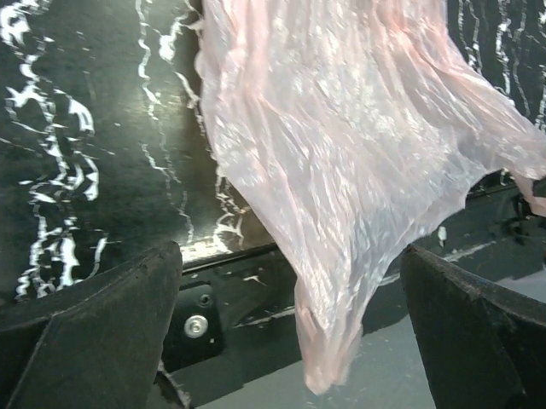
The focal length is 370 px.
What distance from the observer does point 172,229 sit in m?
0.33

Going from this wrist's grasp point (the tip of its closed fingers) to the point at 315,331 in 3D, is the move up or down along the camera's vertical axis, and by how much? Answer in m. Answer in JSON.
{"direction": "down", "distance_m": 0.079}

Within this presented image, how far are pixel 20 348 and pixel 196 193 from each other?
0.27 metres

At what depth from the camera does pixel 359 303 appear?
307mm

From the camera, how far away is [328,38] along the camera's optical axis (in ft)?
1.12

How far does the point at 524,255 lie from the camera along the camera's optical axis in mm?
485

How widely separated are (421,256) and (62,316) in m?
0.11

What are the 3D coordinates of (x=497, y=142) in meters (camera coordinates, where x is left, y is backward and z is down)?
(-0.219, -0.343, -0.060)

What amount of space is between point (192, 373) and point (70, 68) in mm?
276

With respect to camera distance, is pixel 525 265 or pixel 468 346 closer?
pixel 468 346

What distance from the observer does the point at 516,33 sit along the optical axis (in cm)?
45.7

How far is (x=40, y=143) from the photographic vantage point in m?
0.29

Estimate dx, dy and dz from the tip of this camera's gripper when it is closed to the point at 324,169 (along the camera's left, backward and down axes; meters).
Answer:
(-0.039, -0.171, -0.049)

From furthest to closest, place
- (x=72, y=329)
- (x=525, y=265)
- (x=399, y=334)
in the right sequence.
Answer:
(x=525, y=265) → (x=399, y=334) → (x=72, y=329)

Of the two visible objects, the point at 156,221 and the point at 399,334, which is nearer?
the point at 156,221

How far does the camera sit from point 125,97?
30.7cm

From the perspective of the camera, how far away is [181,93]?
0.32 metres

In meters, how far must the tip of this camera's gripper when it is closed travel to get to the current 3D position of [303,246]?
0.15

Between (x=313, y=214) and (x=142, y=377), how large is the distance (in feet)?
0.70

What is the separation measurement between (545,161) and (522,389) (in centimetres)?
35.5

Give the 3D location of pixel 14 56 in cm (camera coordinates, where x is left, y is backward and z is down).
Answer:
(18.9, -28.0, -10.9)

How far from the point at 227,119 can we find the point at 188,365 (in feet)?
0.73

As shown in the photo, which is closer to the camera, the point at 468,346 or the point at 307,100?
the point at 468,346

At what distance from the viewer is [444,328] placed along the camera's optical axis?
0.10 m

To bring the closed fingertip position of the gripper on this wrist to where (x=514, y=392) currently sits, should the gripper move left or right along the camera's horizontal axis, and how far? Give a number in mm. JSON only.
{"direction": "right", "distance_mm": 41}

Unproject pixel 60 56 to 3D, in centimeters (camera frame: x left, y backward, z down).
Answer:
(16.1, -29.0, -11.3)

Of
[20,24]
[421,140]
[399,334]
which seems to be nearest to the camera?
[20,24]
